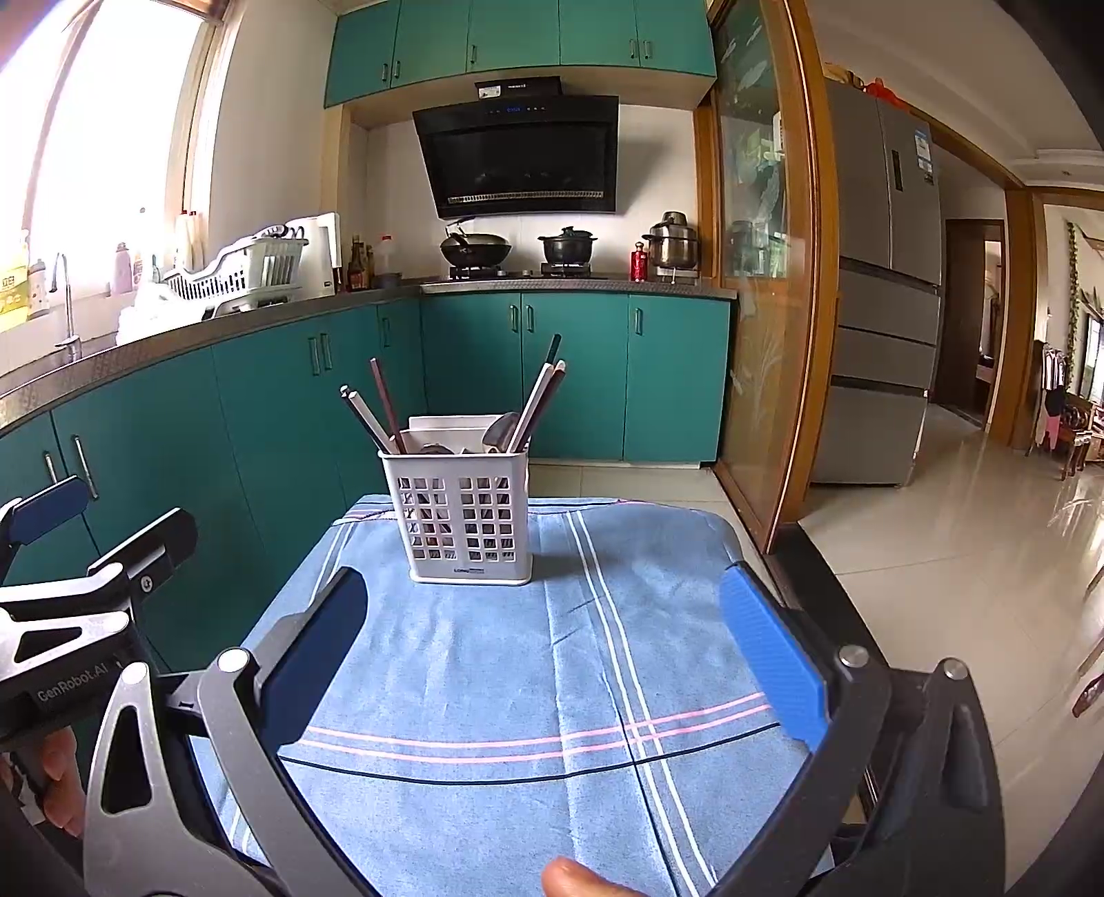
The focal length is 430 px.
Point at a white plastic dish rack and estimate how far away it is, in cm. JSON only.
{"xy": [461, 509], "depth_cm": 41.7}
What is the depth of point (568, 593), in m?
0.441
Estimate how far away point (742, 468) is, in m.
1.522
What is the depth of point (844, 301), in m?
1.324
